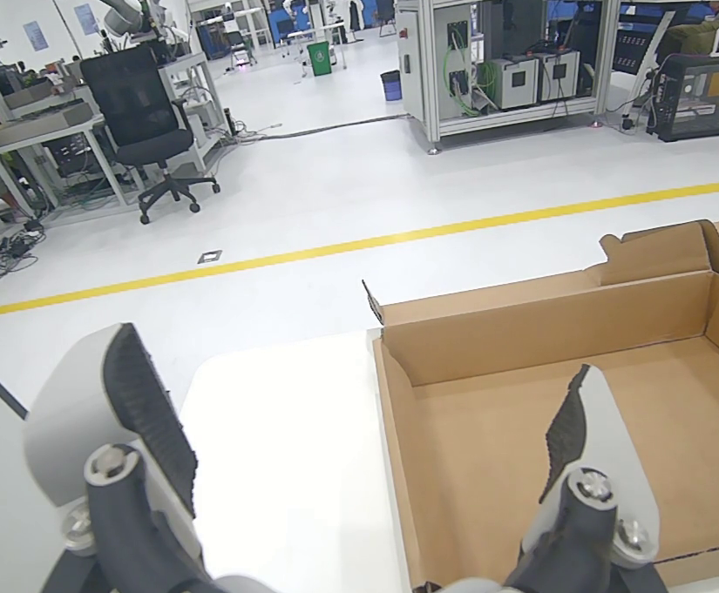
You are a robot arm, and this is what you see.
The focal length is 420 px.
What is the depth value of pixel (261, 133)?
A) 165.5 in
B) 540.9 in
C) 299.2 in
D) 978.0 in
A) 165.5 in
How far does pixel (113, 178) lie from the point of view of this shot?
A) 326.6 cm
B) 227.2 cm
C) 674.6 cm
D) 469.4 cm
A) 326.6 cm
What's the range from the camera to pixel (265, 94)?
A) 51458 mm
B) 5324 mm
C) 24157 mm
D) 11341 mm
B) 5324 mm
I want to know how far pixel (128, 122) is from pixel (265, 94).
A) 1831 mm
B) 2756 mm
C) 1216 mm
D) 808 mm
B) 2756 mm
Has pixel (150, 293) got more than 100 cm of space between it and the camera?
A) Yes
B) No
A) Yes
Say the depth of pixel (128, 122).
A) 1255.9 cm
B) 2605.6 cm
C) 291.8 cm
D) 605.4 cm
C) 291.8 cm
